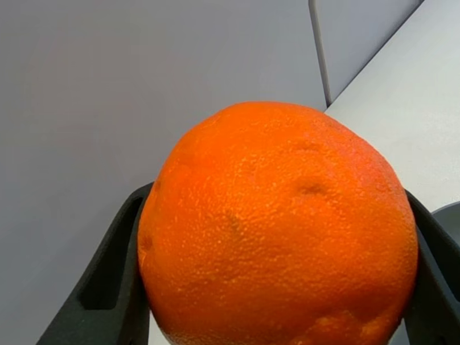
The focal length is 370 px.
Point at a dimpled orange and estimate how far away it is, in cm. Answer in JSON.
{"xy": [276, 244], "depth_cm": 6.9}
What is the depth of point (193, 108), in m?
0.182
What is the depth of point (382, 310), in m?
0.078
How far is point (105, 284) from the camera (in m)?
0.088
